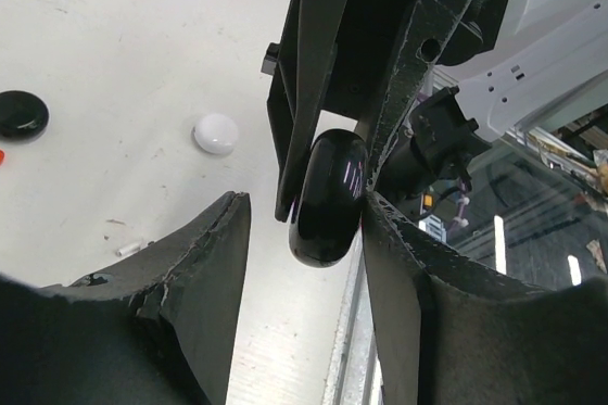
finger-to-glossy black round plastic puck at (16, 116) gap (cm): 33.7
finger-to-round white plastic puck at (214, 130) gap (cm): 33.6
